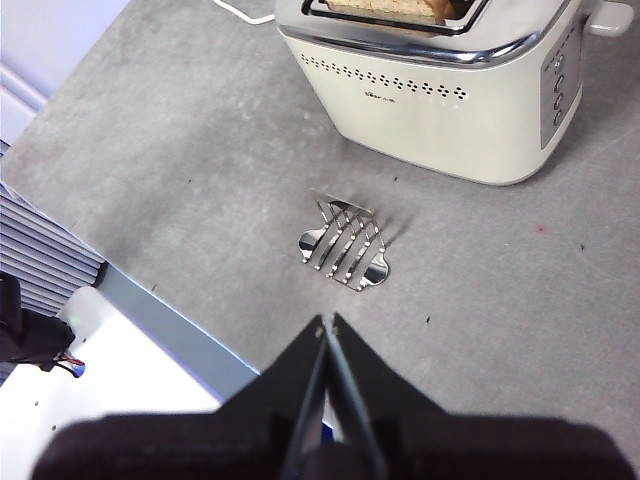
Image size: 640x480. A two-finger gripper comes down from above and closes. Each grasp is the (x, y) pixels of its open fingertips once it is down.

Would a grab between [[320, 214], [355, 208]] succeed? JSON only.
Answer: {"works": false, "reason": "finger_hits_object"}

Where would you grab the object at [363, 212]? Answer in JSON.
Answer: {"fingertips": [[328, 226], [347, 196]]}

